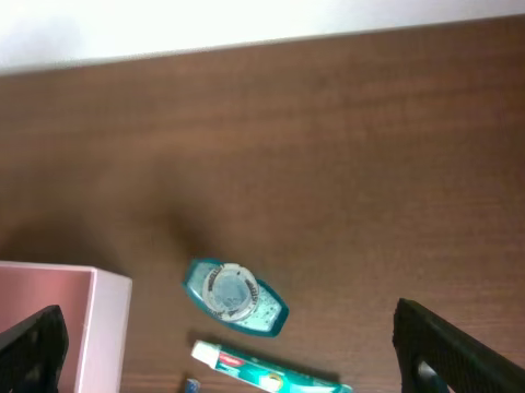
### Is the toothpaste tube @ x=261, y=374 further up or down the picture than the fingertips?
In the picture, the toothpaste tube @ x=261, y=374 appears further down.

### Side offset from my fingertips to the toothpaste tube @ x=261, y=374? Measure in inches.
It's 1.6 in right.

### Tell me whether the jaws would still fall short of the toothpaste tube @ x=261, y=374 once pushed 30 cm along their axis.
no

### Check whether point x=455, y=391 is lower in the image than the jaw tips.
Yes.

